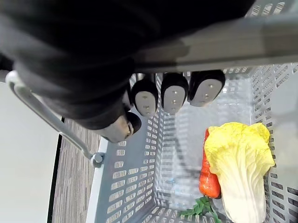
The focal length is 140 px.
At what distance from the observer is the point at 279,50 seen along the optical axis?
0.188 ft

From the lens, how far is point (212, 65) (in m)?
0.067

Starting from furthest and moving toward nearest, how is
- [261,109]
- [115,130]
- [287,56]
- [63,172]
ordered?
[63,172] → [261,109] → [115,130] → [287,56]

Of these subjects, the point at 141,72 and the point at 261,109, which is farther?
the point at 261,109

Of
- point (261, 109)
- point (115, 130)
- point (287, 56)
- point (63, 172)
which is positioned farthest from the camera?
point (63, 172)

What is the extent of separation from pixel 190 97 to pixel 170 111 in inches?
0.68

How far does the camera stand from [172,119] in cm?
36.6

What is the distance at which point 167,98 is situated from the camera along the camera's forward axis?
3.61 inches

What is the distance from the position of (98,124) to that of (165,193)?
1.063 feet

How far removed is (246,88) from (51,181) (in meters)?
1.430

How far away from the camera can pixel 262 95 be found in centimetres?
26.6

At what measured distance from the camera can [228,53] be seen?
0.061 metres

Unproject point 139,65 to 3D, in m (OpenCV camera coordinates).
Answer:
(-0.003, -0.025, 0.069)

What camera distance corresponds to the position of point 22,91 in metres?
0.079

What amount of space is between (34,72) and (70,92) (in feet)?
0.039

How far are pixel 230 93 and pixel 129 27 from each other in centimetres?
35.2

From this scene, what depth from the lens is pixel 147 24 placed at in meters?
0.050

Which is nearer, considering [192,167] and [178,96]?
[178,96]

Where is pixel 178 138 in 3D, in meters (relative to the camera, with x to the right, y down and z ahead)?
(0.082, 0.053, 0.350)

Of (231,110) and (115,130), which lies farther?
(231,110)

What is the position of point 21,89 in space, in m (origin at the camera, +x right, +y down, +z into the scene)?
(-0.068, -0.015, 0.077)

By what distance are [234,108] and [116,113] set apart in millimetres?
322

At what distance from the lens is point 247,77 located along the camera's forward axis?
1.042ft
